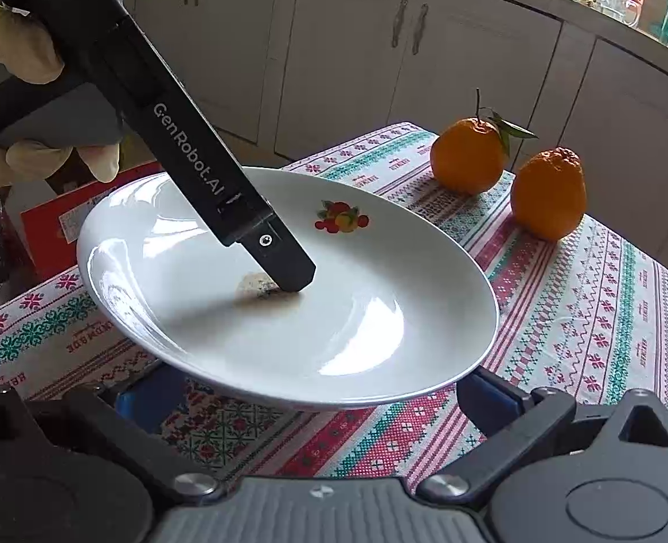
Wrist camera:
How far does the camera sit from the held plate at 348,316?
16.6 centimetres

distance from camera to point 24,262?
69.6 centimetres

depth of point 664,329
33.2 centimetres

